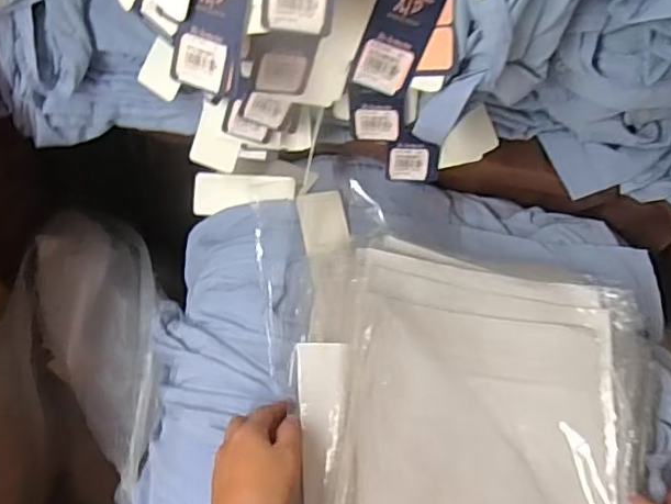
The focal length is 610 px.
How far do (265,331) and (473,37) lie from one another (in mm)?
304

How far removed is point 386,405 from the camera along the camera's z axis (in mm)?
502

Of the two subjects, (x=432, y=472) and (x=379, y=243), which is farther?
(x=379, y=243)

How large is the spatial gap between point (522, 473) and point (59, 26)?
53.2 cm

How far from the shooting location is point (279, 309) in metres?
0.574

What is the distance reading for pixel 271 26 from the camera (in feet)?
1.244

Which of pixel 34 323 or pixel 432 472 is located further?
pixel 34 323

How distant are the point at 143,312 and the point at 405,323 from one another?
0.316 m

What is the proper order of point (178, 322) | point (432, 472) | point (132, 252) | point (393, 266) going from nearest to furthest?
point (432, 472)
point (393, 266)
point (178, 322)
point (132, 252)

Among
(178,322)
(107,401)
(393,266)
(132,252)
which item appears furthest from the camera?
(132,252)

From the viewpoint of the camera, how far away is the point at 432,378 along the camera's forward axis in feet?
1.745

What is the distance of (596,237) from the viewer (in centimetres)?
65.6

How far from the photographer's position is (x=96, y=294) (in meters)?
0.700

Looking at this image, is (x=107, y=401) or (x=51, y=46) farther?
(x=107, y=401)

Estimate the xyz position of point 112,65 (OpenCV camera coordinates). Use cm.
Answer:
(-21.4, -17.8, 55.0)

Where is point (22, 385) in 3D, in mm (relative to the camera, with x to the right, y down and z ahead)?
(-403, 172, 751)

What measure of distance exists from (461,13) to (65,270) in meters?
0.527

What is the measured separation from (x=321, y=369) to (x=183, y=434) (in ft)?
0.488

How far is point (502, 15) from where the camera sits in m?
0.402

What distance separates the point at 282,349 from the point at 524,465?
213 mm

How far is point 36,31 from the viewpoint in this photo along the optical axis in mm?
499

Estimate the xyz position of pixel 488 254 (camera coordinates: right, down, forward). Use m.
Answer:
(0.149, 0.000, 0.649)

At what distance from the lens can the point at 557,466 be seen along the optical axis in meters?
0.522
